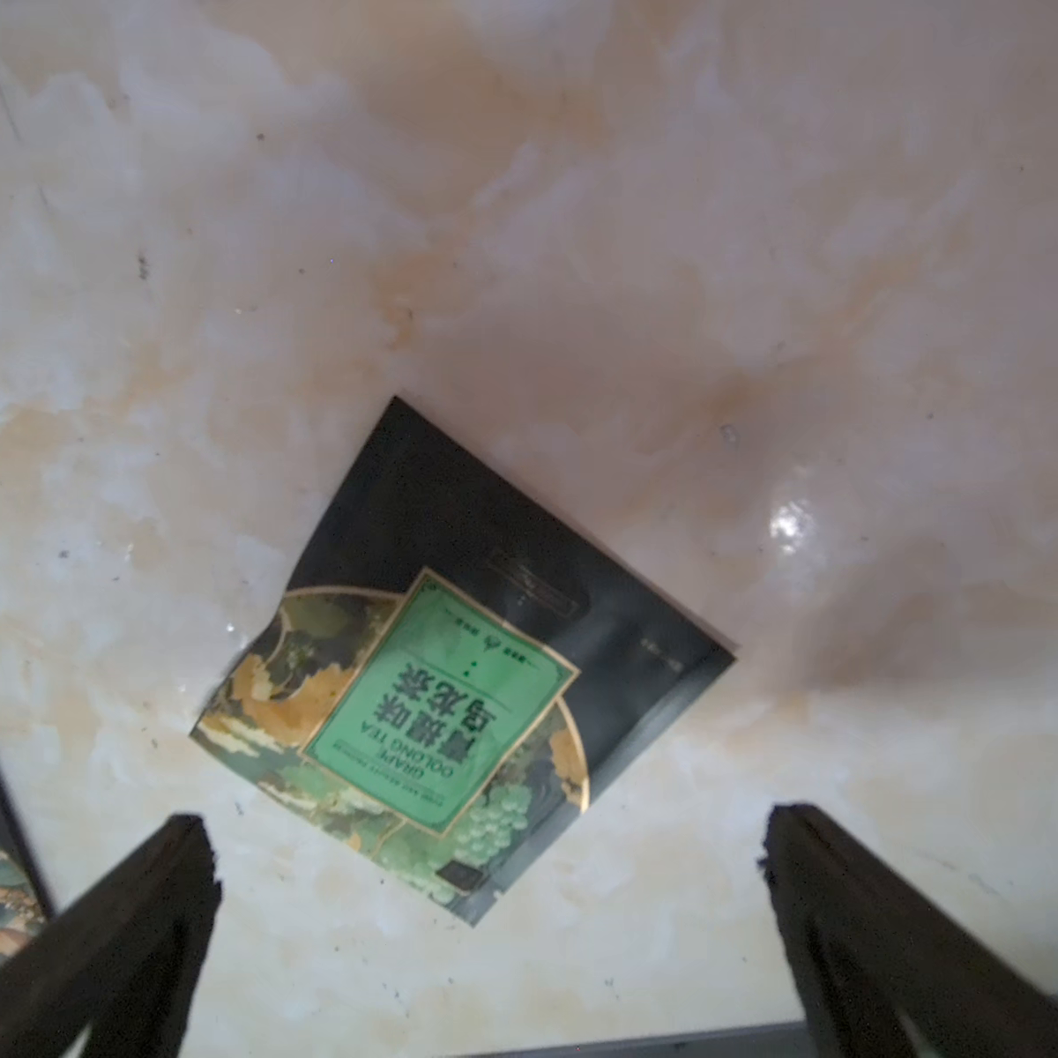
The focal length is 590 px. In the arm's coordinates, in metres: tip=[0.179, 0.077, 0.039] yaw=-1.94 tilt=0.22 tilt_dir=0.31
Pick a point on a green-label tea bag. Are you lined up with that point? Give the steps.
Green-label tea bag: at (441, 696)
Where the gripper would land: (509, 725)
Offset right in the picture ~ -0.015 m
Offset up in the picture ~ 0.005 m
Picture right, in the arm's axes = (cos(yaw), sin(yaw)) = (cos(-1.94), sin(-1.94)) = (-0.361, -0.933)
Picture up, in the arm's axes = (-sin(yaw), cos(yaw)) = (0.933, -0.361)
Move = offset right * picture right + offset up * picture up = -0.015 * (-0.361, -0.933) + 0.005 * (0.933, -0.361) = (0.010, 0.012) m
New position = tip + move = (0.179, 0.077) + (0.010, 0.012) = (0.189, 0.089) m
Distance to move = sqrt(0.010**2 + 0.012**2) = 0.016 m
Lined up (within 0.02 m)? 0.016 < 0.02, so yes
